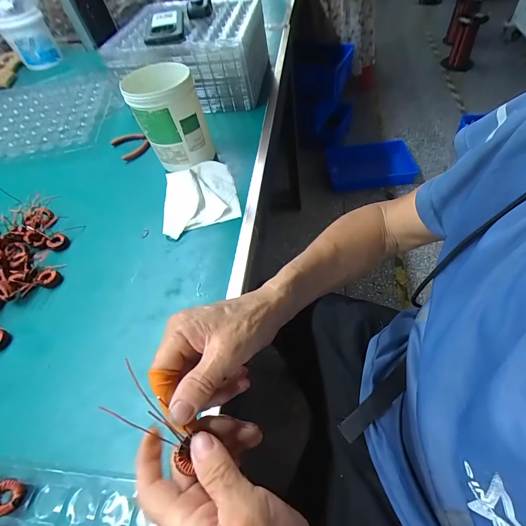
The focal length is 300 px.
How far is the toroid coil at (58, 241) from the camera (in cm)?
46.3
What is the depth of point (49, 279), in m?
0.420
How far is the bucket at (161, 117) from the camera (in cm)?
50.3
